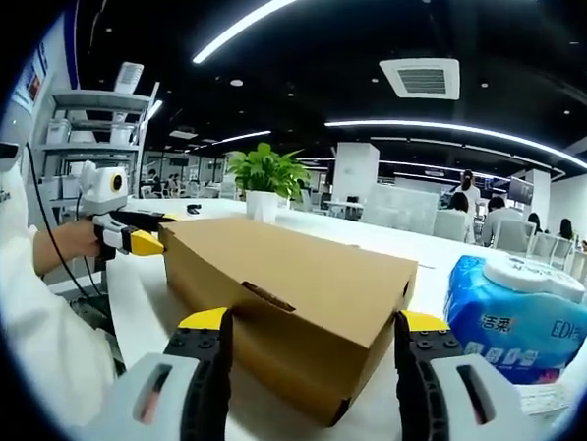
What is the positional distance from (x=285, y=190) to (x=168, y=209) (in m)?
0.63

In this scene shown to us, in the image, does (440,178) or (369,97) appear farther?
(440,178)

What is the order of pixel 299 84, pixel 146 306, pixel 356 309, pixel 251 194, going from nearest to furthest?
pixel 356 309, pixel 146 306, pixel 251 194, pixel 299 84

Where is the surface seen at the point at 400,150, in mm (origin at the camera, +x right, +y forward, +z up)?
(3006, 5050, 2002)

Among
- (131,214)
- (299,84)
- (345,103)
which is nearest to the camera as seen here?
(131,214)

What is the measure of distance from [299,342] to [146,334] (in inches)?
6.83

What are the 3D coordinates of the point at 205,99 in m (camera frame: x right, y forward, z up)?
(-1.857, 3.439, 2.449)

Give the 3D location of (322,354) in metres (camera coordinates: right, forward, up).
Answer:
(0.013, 0.084, -0.065)

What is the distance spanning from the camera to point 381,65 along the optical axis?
173.0cm

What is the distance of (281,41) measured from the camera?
5.984 feet

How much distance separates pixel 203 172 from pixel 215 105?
7.230ft

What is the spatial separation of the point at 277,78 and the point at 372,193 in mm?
2669

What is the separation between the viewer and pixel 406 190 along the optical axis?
43.87 inches

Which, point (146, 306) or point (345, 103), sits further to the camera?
point (345, 103)

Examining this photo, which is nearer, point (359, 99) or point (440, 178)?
point (359, 99)

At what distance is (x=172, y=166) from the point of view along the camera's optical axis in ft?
17.15

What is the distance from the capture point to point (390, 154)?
523.7cm

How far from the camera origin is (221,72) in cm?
251.7

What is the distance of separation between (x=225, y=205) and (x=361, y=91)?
283.5cm

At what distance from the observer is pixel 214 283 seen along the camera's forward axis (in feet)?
0.47

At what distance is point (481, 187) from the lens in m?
2.29

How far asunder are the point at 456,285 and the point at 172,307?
292 mm

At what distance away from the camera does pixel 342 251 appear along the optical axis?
0.623 ft
